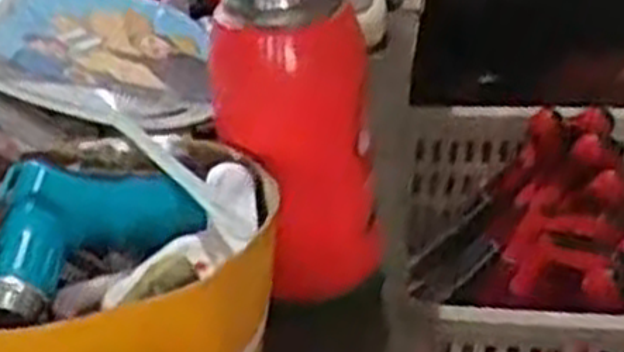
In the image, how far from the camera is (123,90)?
24.40 inches

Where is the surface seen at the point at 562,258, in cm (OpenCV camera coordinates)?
(28.2, 9.3, 125.9)

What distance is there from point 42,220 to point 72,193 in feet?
0.070

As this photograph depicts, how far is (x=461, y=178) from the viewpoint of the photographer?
1704mm

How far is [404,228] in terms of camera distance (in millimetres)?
1558

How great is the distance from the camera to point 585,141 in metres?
1.375

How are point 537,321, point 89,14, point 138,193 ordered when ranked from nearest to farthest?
1. point 138,193
2. point 89,14
3. point 537,321

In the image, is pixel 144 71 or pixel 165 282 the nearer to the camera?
pixel 165 282

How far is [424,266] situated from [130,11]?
0.838m

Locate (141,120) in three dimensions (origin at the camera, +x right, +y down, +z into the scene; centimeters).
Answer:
(-9.0, -3.0, 58.6)

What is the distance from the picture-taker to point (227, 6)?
53.7 cm

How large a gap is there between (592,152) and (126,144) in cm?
93.3

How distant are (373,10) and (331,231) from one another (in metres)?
0.409

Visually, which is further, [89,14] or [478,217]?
[478,217]

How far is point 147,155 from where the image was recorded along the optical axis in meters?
0.539

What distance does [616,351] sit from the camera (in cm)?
107.8

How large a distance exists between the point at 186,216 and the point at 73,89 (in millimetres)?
128

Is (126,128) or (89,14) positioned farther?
(89,14)

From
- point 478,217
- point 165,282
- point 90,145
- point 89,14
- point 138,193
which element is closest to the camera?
point 165,282

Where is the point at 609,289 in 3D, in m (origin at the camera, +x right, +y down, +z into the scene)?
(0.329, 0.126, 1.243)

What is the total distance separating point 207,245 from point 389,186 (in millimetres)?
1034

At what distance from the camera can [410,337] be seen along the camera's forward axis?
43.15 inches

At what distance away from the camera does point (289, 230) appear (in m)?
0.602
